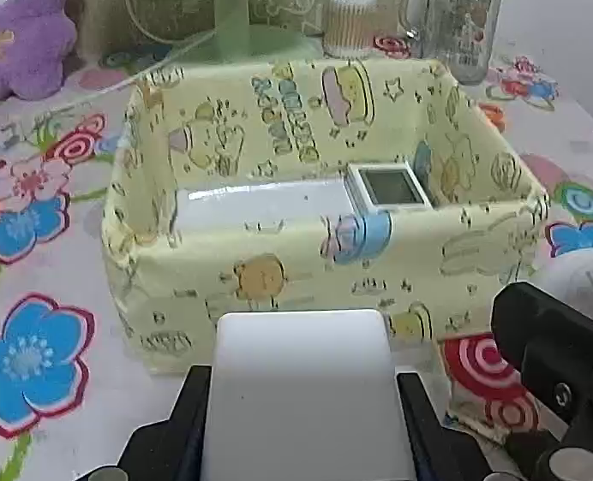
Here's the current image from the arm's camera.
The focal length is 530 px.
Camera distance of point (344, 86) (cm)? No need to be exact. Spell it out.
Thirty-three centimetres
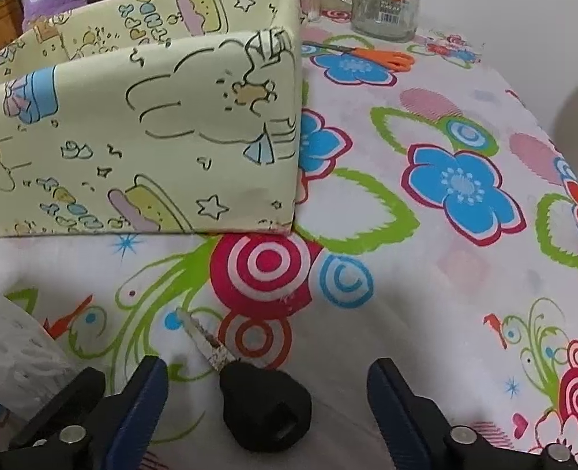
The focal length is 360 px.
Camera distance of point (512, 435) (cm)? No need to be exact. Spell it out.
Eleven centimetres
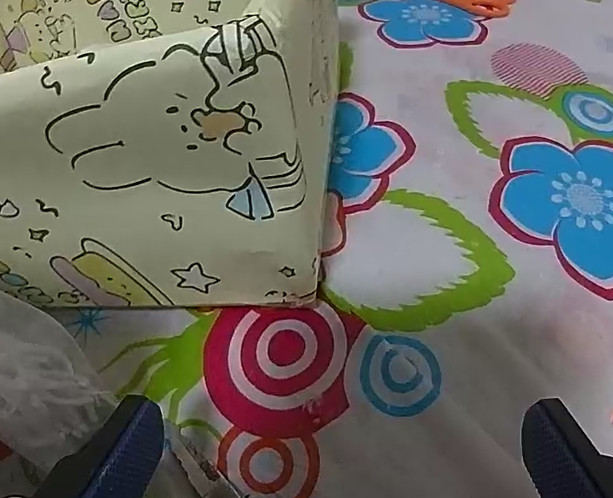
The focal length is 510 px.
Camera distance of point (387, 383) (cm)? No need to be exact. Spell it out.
Fifteen centimetres
